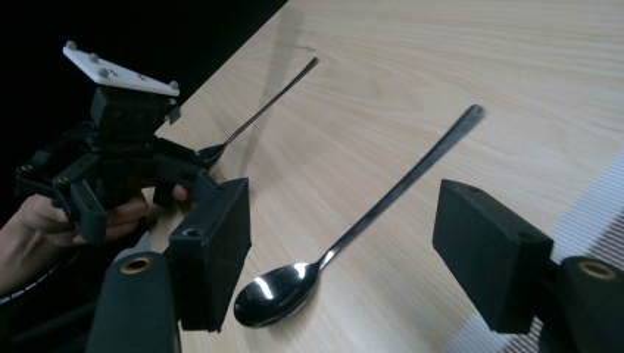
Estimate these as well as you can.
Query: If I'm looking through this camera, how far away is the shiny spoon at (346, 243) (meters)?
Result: about 0.185 m
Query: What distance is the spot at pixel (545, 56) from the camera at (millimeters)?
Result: about 186 mm
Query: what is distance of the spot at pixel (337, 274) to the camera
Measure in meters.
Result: about 0.177 m
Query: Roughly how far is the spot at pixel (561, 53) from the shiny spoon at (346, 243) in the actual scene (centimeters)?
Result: about 16.4 cm
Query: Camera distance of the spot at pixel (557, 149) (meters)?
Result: about 0.151 m
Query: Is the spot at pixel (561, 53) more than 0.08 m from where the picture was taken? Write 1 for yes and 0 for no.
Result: 1
